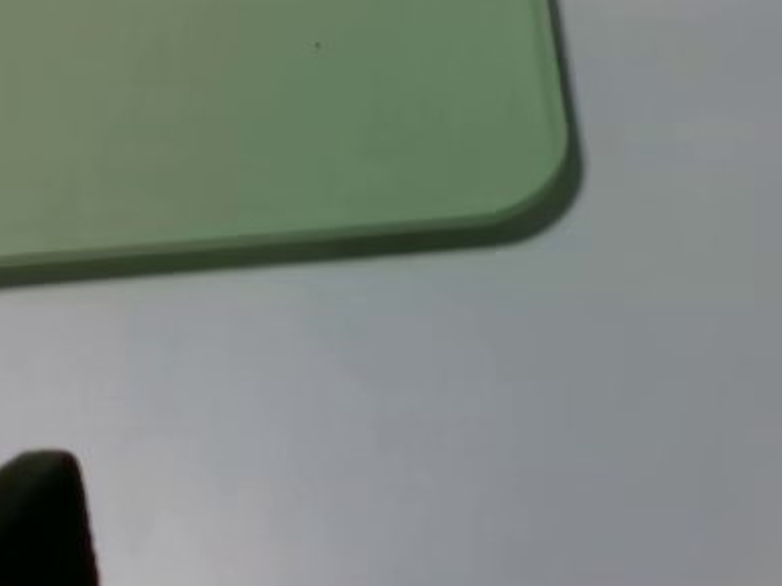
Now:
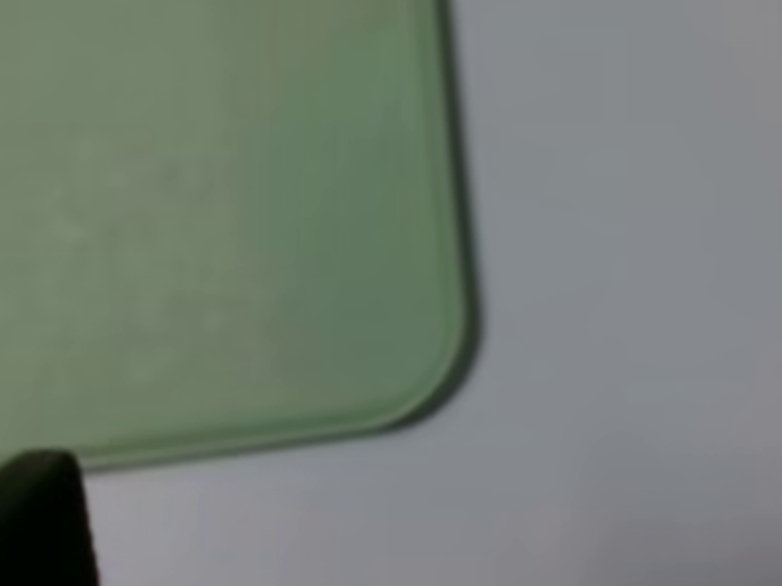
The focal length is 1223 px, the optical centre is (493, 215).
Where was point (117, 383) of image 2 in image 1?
[251, 192]
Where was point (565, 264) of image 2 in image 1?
[654, 118]
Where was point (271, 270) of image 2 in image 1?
[391, 114]
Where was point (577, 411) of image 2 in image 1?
[668, 230]
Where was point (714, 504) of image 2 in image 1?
out of view
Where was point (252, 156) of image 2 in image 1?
[381, 34]
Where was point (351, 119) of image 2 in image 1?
[466, 11]
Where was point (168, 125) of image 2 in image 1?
[312, 14]
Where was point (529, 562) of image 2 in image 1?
[625, 352]
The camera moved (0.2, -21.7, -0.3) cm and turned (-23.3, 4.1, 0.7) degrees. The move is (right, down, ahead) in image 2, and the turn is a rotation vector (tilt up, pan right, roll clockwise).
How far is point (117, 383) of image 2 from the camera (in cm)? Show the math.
In image 1: (251, 192)
Lens distortion: small
Corrected for the turn = (251, 192) rotated by (23.3, -4.1, -0.7) degrees = (125, -341)
Disparity in y = -341 - 383 = -724 px
Pixels from centre = -341 - 215 = -556 px
Depth = (focal length * move down - pixels from centre * move ahead) / disparity = (1223 * (-21.7) - (-556) * (-0.3)) / (-724) = (-26539.1 - 166.8) / (-724) = -26705.9 / (-724) = 36.9 cm
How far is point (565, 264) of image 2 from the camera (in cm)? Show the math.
In image 1: (654, 118)
Lens distortion: small
Corrected for the turn = (654, 118) rotated by (23.3, -4.1, -0.7) degrees = (574, -430)
Disparity in y = -430 - 264 = -694 px
Pixels from centre = -430 - 215 = -645 px
Depth = (focal length * move down - pixels from centre * move ahead) / disparity = (1223 * (-21.7) - (-645) * (-0.3)) / (-694) = (-26539.1 - 193.5) / (-694) = -26732.6 / (-694) = 38.5 cm
